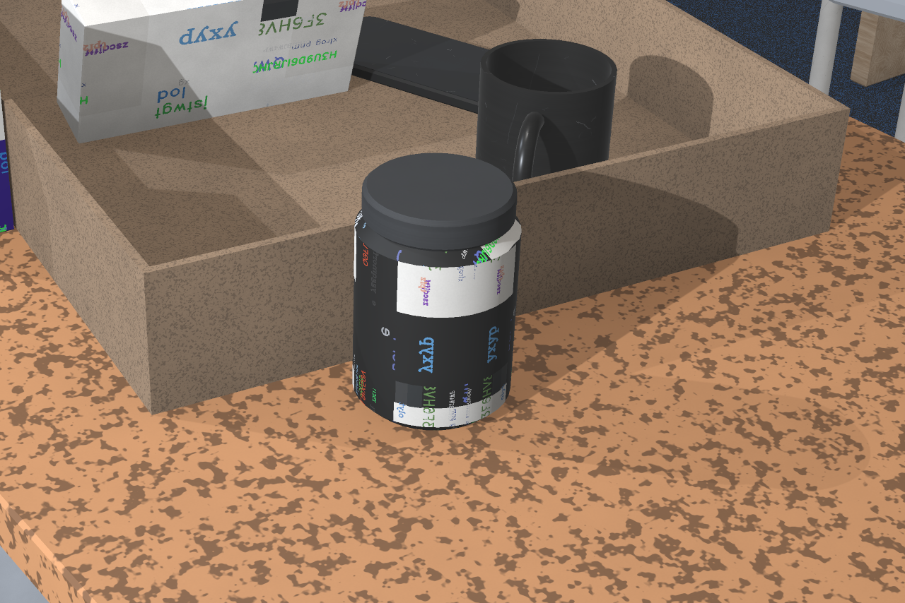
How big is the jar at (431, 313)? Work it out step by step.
Actual span ≈ 12.5 cm
Opposite edges: (424, 429), (443, 153)
Span in the image = √((443 − 424)² + (429 − 153)²) = 277 px
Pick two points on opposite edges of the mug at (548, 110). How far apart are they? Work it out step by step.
Actual span ≈ 7.2 cm
Opposite edges: (478, 107), (612, 114)
Span in the image = √((612 − 478)² + (114 − 107)²) = 134 px
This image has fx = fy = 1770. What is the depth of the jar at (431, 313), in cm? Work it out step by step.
Depth = focal length × actual span ÷ span in the image = 1770 × 12.5 ÷ 277 = 79.9 cm
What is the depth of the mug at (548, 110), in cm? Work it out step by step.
Depth = focal length × actual span ÷ span in the image = 1770 × 7.2 ÷ 134 = 95.1 cm
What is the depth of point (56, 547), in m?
0.72
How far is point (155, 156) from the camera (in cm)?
102.1
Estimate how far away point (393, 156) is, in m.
1.03
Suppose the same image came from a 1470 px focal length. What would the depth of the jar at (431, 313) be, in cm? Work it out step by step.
Depth = focal length × actual span ÷ span in the image = 1470 × 12.5 ÷ 277 = 66.3 cm
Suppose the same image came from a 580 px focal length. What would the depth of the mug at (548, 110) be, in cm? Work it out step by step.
Depth = focal length × actual span ÷ span in the image = 580 × 7.2 ÷ 134 = 31.2 cm
